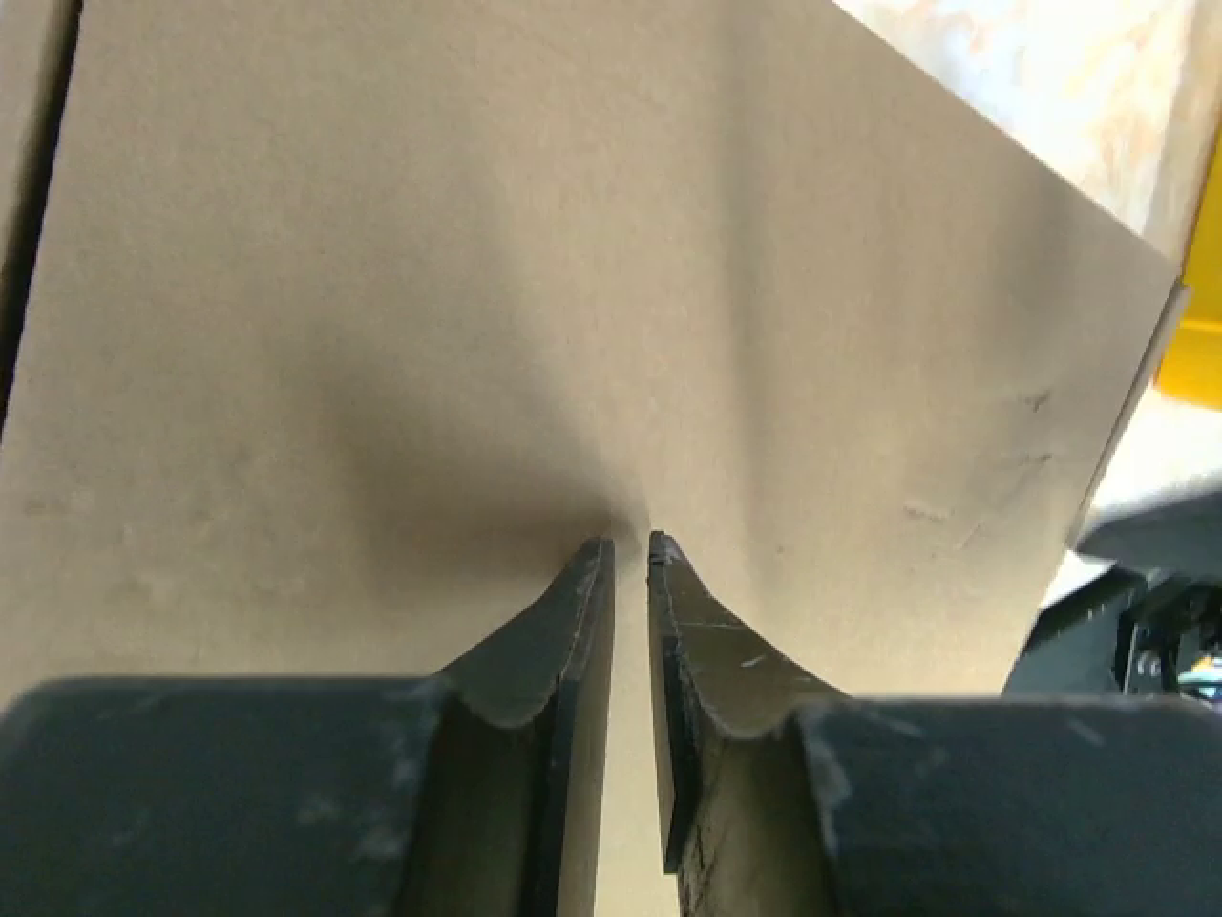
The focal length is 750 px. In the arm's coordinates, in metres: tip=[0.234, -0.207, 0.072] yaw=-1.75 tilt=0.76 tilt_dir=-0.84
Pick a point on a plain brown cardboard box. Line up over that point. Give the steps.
Plain brown cardboard box: pixel (426, 295)
Going straight down, the gripper lands at: (625, 555)
Offset right in the image ~ -0.036 m
Offset up in the image ~ 0.053 m
Image right, in the arm's axes = (cos(yaw), sin(yaw)) = (cos(-1.75), sin(-1.75)) = (-0.178, -0.984)
Image up, in the arm's axes = (-sin(yaw), cos(yaw)) = (0.984, -0.178)
Move = offset right * image right + offset up * image up = -0.036 * (-0.178, -0.984) + 0.053 * (0.984, -0.178) = (0.059, 0.026) m
Target = tip + move = (0.234, -0.207) + (0.059, 0.026) = (0.293, -0.181) m
Distance to move = sqrt(0.059**2 + 0.026**2) = 0.064 m
Already lined up (within 0.02 m)? 0.064 >= 0.02, so no
